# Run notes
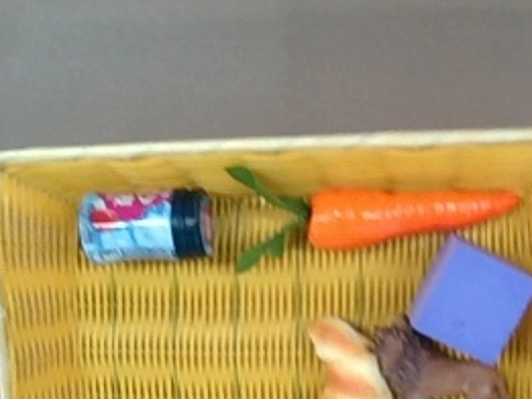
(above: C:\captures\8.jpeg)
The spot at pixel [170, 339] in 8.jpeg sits 579 mm from the camera.
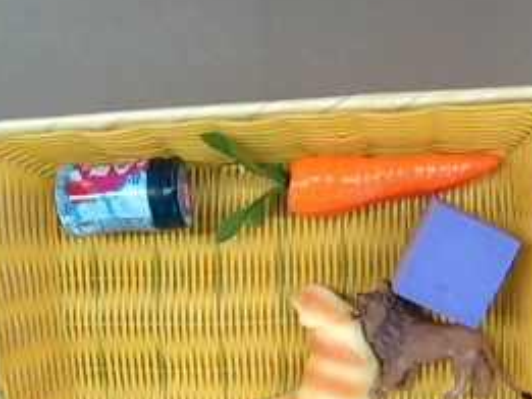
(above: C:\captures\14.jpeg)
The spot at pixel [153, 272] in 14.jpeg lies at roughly 578 mm from the camera.
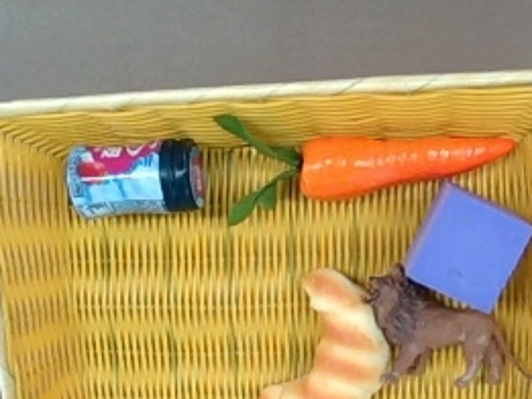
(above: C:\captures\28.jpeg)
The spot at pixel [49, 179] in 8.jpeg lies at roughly 547 mm from the camera.
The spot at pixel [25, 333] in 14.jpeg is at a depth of 568 mm.
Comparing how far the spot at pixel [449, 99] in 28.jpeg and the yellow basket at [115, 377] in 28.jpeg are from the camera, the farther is the yellow basket at [115, 377] in 28.jpeg.
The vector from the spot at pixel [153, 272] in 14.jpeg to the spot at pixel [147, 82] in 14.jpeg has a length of 130 mm.
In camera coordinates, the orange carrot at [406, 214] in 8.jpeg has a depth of 519 mm.
